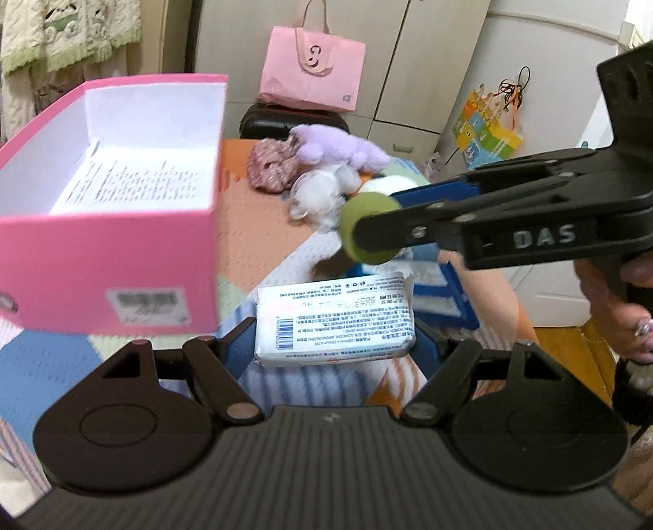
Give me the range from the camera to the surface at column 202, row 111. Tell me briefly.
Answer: Depth: 33.0 centimeters.
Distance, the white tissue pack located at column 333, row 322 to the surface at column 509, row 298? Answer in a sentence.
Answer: It comes to 26.7 centimeters.
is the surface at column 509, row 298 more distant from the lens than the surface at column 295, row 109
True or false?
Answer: false
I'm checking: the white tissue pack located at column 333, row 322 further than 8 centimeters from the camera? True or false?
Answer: true
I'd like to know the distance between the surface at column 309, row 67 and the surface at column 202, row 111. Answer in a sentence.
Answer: I'd say 64.1 centimeters.
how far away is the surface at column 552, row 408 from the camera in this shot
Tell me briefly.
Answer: Roughly 5.1 centimeters from the viewpoint.
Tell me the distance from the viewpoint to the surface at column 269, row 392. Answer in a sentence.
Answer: It's about 17.5 centimeters away.
